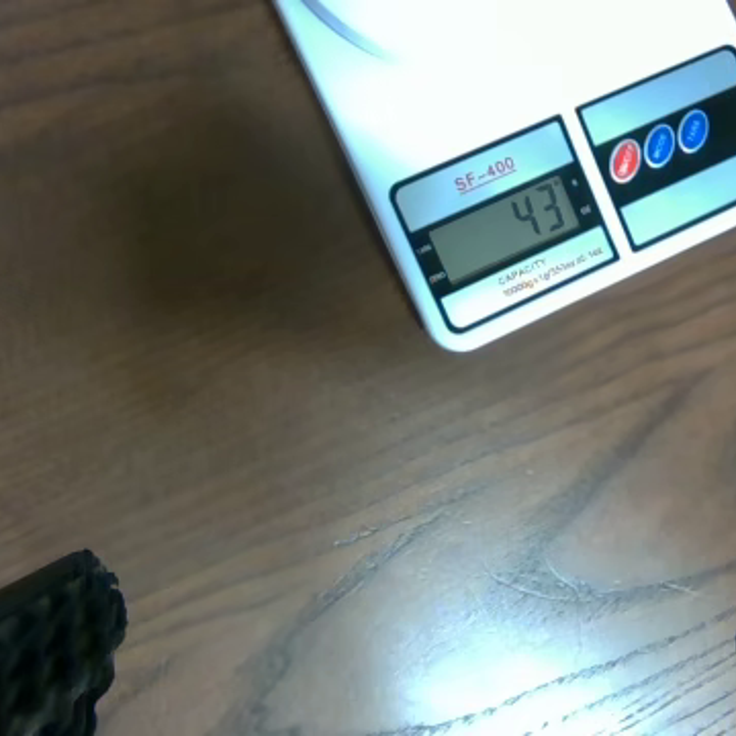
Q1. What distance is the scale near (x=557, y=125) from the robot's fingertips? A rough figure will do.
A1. 19 cm.

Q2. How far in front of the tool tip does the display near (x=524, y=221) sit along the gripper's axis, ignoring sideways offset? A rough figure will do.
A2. 16 cm.

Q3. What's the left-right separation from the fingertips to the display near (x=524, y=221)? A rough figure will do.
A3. 3 cm to the right.

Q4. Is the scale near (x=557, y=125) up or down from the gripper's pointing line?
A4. Up.

